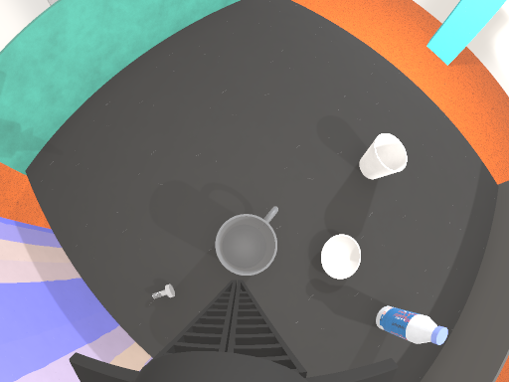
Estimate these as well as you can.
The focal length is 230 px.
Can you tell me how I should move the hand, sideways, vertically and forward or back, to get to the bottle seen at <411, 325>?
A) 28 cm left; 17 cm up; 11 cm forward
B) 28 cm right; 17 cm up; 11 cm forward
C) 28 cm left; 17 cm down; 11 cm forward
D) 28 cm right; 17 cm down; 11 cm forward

D)

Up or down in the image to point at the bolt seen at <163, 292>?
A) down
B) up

A)

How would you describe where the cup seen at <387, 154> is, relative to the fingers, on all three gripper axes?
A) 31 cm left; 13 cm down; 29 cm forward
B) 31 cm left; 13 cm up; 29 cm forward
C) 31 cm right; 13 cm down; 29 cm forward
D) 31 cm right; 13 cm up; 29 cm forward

D)

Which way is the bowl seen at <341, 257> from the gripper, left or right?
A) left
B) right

B)

